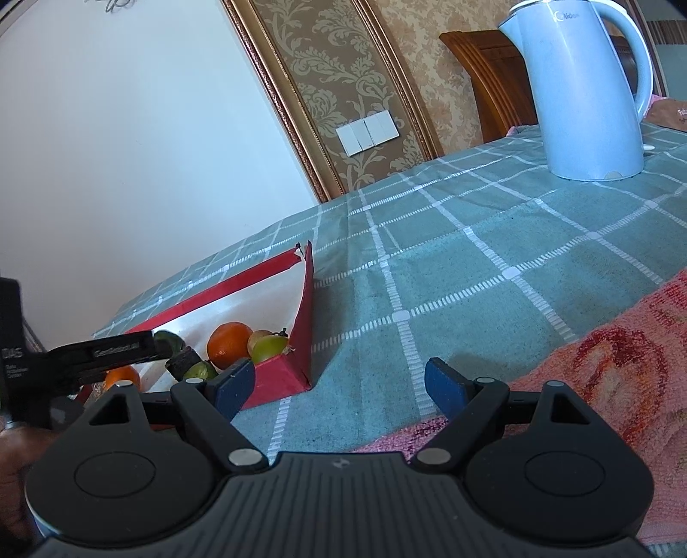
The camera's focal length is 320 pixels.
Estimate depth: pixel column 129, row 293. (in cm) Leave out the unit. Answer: 88.2
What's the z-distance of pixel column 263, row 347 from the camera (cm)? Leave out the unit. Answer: 20.7
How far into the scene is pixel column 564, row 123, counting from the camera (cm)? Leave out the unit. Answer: 26.1
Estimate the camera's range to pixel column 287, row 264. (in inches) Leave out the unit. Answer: 13.9
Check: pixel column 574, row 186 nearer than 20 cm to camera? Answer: no
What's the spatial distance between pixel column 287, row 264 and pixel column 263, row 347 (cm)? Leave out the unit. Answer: 16.0
